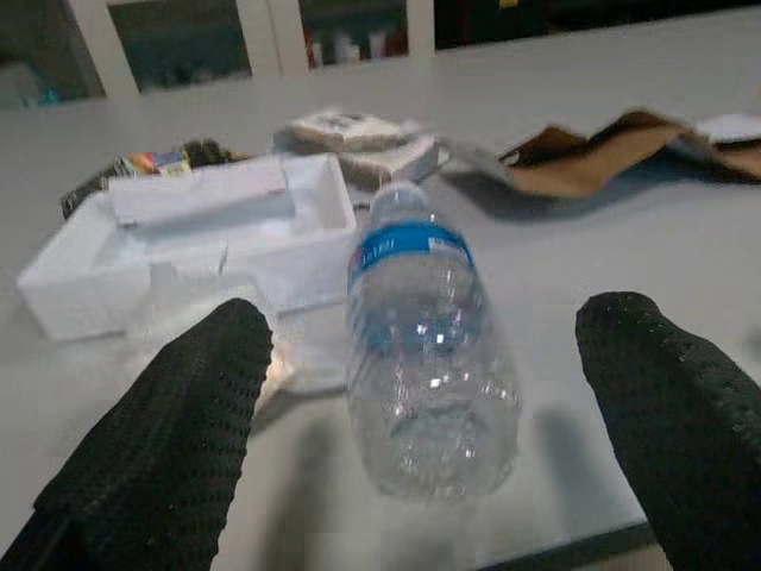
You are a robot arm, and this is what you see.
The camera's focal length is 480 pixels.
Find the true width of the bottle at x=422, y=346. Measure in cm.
4.6 centimeters
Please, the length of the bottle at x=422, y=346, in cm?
10.7 centimeters
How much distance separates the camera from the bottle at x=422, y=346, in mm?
134 millimeters
